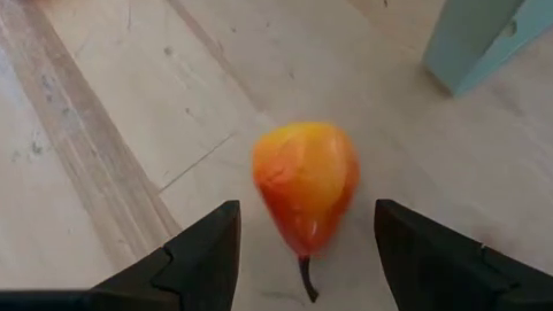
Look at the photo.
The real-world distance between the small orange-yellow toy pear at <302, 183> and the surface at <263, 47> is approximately 2.2 in.
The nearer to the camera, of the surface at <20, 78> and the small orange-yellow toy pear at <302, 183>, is the small orange-yellow toy pear at <302, 183>.
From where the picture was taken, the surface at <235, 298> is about 4.5 in away.
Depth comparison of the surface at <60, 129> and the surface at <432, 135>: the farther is the surface at <60, 129>.
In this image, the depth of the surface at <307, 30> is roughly 5.1 in.
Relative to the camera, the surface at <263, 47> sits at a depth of 5.2 in.
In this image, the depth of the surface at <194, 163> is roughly 5.0 in.
